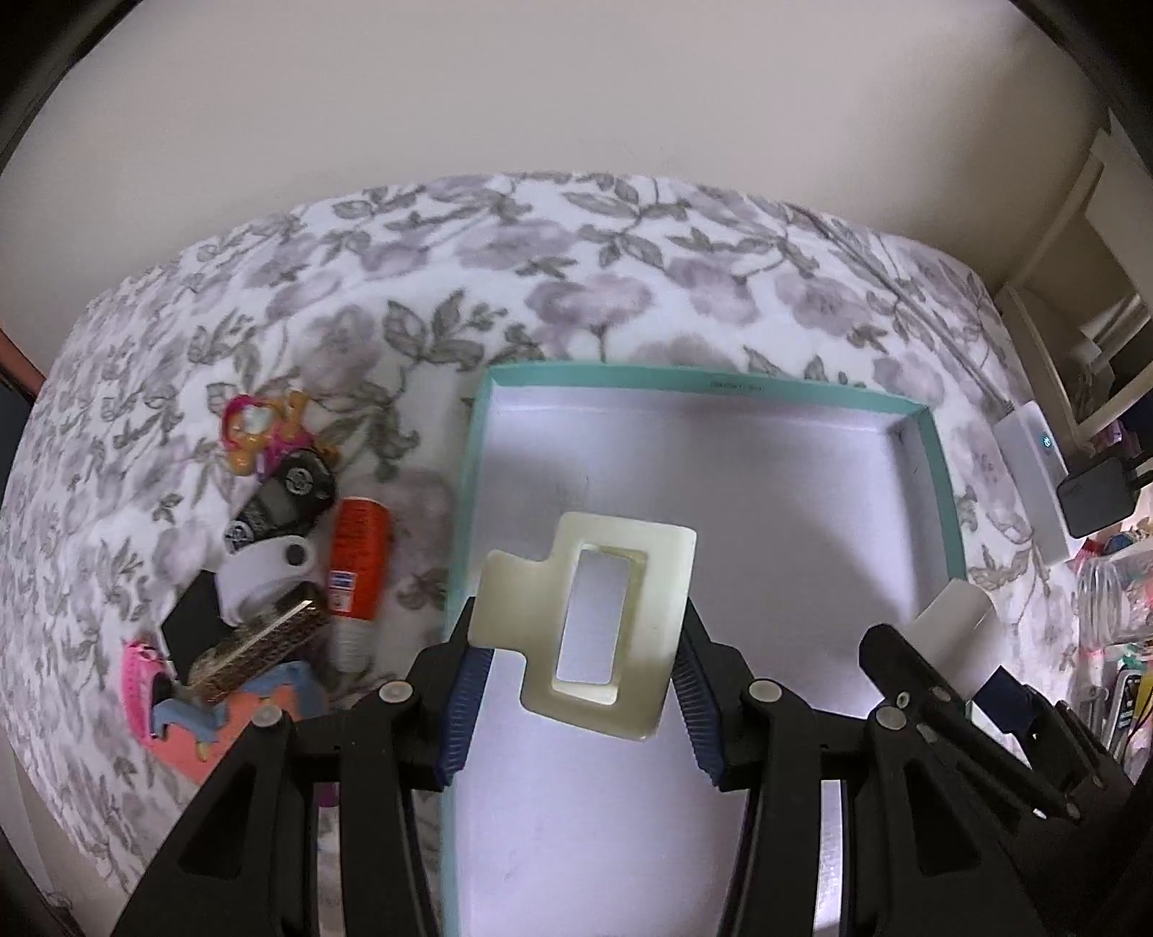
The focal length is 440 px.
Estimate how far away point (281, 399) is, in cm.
19.7
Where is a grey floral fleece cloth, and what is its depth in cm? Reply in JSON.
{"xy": [378, 300], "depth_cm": 24.6}
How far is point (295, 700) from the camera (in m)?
0.133
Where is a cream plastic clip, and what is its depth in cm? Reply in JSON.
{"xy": [522, 597], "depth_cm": 9.9}
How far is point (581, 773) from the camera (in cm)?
15.4
